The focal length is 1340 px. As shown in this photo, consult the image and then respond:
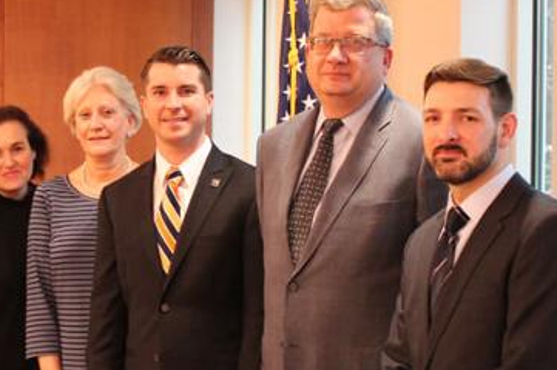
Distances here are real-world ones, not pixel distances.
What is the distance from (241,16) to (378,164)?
15.9ft

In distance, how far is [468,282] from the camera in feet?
8.53

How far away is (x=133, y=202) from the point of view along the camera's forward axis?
3.38 metres

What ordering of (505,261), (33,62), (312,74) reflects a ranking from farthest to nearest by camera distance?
(33,62) → (312,74) → (505,261)

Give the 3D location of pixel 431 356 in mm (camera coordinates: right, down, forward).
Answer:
(297, 336, 2661)

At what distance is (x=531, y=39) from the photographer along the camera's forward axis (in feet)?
17.3

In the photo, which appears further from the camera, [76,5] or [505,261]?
[76,5]

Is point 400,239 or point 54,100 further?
point 54,100

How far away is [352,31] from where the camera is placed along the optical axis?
294cm

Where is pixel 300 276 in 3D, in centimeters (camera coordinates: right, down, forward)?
(5, 20, 297)

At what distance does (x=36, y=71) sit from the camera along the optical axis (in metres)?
7.15

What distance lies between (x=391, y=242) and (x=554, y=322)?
1.73ft

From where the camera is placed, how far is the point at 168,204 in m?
3.34

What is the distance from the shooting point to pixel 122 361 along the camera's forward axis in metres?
3.43

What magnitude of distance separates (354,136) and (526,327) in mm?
674

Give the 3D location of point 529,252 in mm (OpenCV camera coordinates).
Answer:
(461, 123, 2521)

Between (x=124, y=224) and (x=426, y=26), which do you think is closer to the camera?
(x=124, y=224)

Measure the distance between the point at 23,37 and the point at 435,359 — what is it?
4.92 meters

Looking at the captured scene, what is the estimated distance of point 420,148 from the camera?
2986mm

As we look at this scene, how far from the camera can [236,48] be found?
769 cm

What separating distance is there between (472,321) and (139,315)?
103 centimetres

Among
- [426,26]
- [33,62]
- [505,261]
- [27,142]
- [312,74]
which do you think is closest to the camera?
[505,261]

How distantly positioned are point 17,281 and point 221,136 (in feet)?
13.1
